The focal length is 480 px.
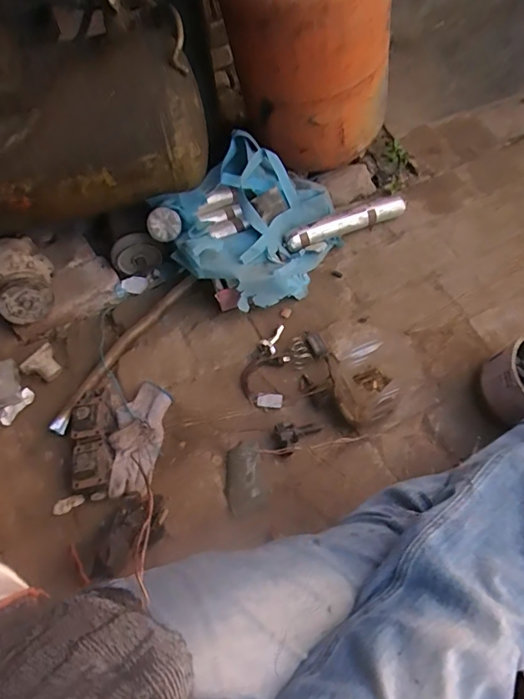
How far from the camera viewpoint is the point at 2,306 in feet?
2.960

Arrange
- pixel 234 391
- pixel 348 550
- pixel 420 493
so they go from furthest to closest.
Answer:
pixel 234 391, pixel 420 493, pixel 348 550

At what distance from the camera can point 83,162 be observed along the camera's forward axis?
843 millimetres

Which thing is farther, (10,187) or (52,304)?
(52,304)

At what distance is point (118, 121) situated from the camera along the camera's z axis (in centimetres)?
81.9

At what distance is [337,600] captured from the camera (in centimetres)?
50.0

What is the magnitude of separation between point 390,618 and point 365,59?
0.874 metres

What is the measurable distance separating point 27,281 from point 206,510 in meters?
0.543

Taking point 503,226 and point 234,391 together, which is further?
point 503,226

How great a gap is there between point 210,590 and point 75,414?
466 mm

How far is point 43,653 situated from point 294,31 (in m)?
0.905

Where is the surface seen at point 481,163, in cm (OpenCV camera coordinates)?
(49.5, -42.0, 109.0)

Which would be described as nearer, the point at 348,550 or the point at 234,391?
the point at 348,550

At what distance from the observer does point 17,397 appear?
2.992ft

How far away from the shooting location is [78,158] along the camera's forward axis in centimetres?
83.9

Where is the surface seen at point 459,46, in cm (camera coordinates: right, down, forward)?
(52.2, -80.3, 127.6)

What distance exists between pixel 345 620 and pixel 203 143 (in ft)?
2.732

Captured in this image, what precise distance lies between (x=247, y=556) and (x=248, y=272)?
0.549m

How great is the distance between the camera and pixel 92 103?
0.796 m

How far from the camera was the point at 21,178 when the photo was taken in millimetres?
830

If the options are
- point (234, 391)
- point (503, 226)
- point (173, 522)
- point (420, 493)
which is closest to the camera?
point (420, 493)

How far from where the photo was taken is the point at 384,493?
2.082ft

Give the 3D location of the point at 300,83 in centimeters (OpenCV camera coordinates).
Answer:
(7.1, -48.4, 87.7)
